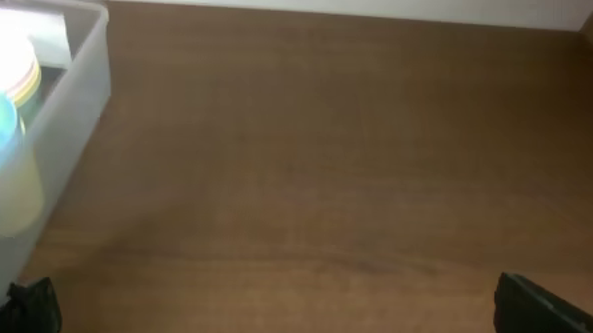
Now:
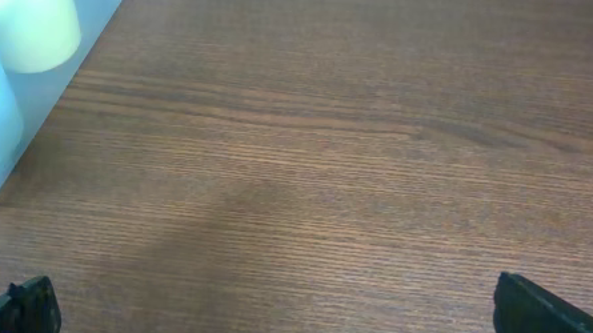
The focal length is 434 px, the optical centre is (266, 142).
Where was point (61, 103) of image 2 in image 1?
[29, 263]
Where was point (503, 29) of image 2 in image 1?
[384, 167]
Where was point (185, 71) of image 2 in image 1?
[131, 224]
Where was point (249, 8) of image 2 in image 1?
[184, 160]
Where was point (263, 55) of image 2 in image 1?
[195, 204]
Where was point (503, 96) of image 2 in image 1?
[383, 228]
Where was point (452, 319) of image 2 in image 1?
out of view
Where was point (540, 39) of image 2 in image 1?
[412, 174]
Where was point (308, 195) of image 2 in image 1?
[232, 331]
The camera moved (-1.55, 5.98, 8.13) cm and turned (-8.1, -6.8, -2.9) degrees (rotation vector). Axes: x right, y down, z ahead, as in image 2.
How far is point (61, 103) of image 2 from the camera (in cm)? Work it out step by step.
Match in image 1: (29, 263)
Lens distortion: small
With the camera's turn undone = (29, 263) rotated by (8.1, 6.8, 2.9) degrees = (93, 184)
Disparity in y = 184 − 103 = 81 px
Pixels from centre = 184 − 142 = 42 px
Depth = (focal length × move down − pixels from centre × move ahead) / disparity = (434 × 5.98 − 42 × 8.13) / 81 = (2595.32 − 341.46) / 81 = 2253.86 / 81 = 27.8 cm
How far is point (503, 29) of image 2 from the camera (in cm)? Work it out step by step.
Match in image 1: (384, 167)
Lens distortion: small
With the camera's turn undone = (384, 167) rotated by (8.1, 6.8, 2.9) degrees = (442, 113)
Disparity in y = 113 − 29 = 84 px
Pixels from centre = 113 − 142 = -29 px
Depth = (focal length × move down − pixels from centre × move ahead) / disparity = (434 × 5.98 − (-29) × 8.13) / 84 = (2595.32 − (-235.77)) / 84 = 2831.09 / 84 = 33.7 cm
